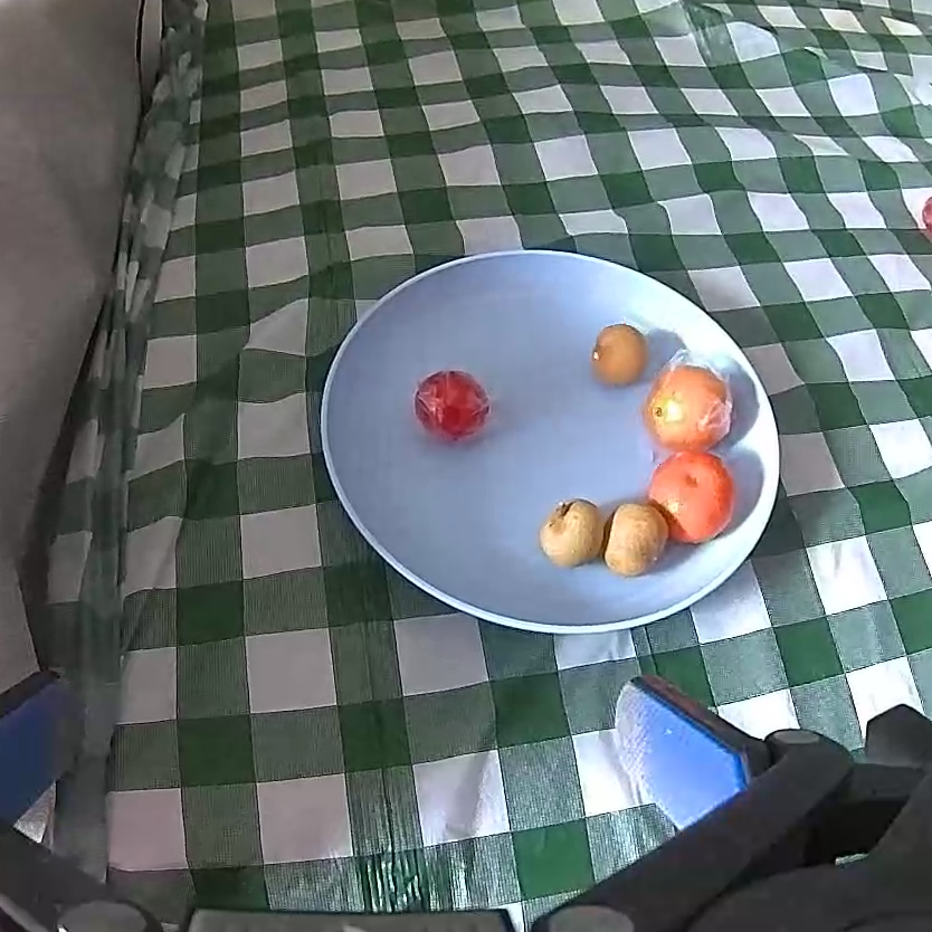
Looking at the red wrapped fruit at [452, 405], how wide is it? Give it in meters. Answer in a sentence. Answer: Measured across, the red wrapped fruit at [452, 405] comes to 0.032 meters.
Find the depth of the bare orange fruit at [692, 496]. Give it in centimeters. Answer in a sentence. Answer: In camera coordinates, the bare orange fruit at [692, 496] has a depth of 31.0 centimeters.
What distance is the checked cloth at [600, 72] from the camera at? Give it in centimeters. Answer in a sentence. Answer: The camera sees the checked cloth at [600, 72] at a depth of 50.2 centimeters.
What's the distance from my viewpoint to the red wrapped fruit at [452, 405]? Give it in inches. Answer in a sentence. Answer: The range from the camera to the red wrapped fruit at [452, 405] is 13.6 inches.
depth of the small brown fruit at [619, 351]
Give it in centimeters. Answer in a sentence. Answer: From where the picture was taken, the small brown fruit at [619, 351] is about 36.1 centimeters away.
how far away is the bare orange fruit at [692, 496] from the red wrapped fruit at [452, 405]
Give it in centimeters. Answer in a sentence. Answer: distance from the red wrapped fruit at [452, 405] to the bare orange fruit at [692, 496] is roughly 10.6 centimeters
